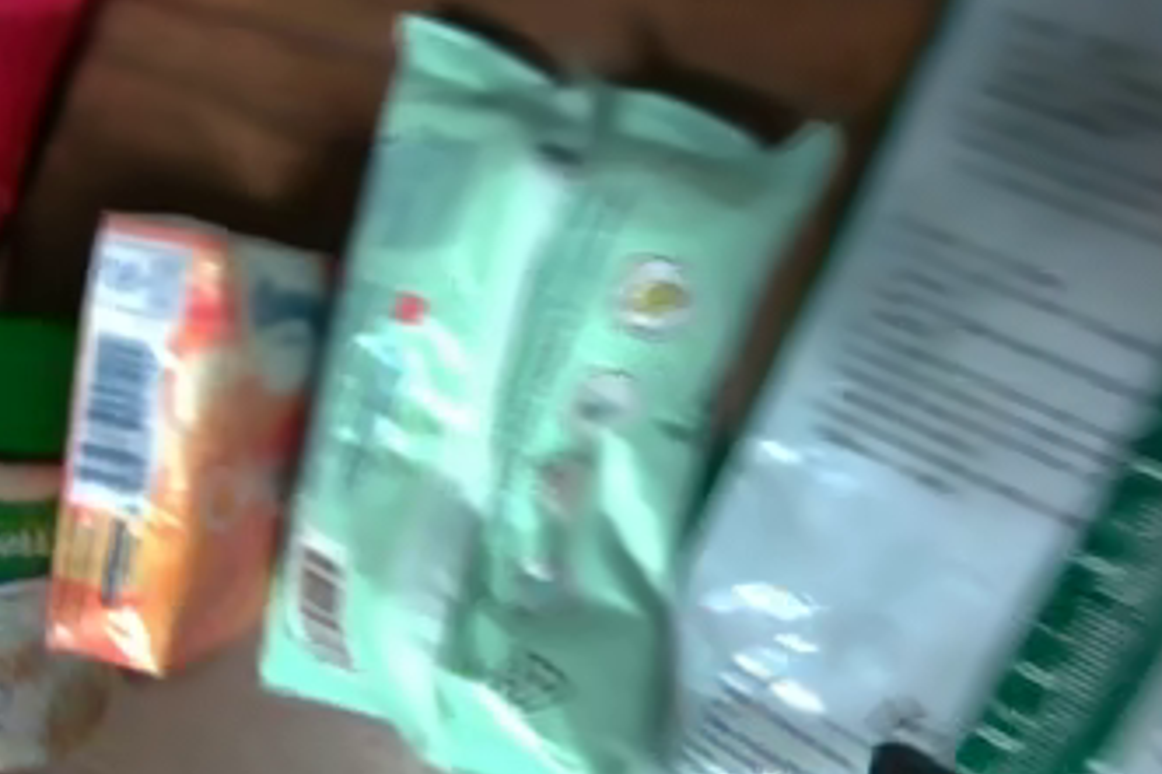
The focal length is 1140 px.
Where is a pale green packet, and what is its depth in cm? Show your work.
Location: (579, 218)
Edges: (434, 763), (617, 90)
Apparent size = √((617 - 434)² + (763 - 90)²) = 697 px
Real size ≈ 12.2 cm
Distance = focal length × real size / apparent size = 1140 × 12.2 / 697 = 20.0 cm
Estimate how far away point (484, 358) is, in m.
0.194
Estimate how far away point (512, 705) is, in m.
0.191
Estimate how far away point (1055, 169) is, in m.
0.171
